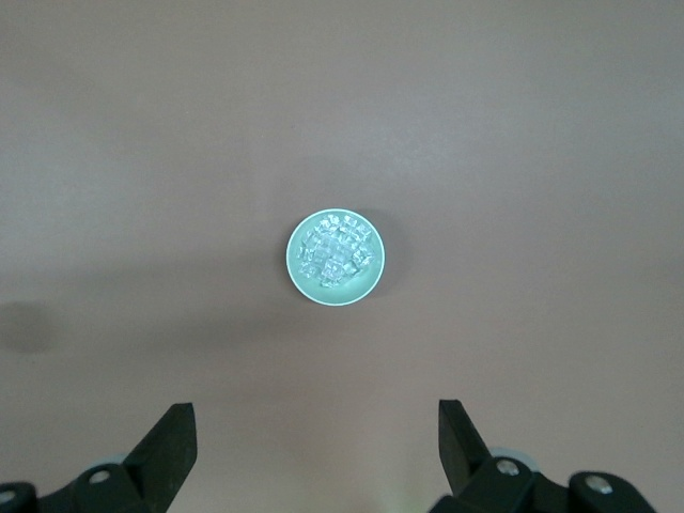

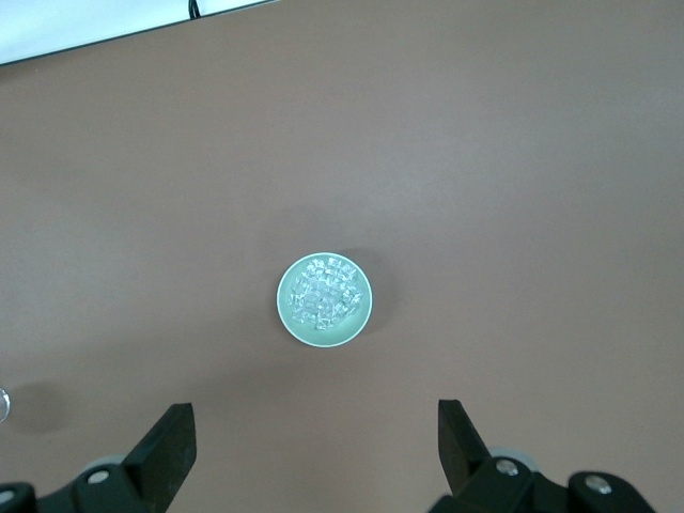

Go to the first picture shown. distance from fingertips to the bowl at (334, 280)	17.1in
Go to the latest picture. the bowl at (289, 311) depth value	23.7in
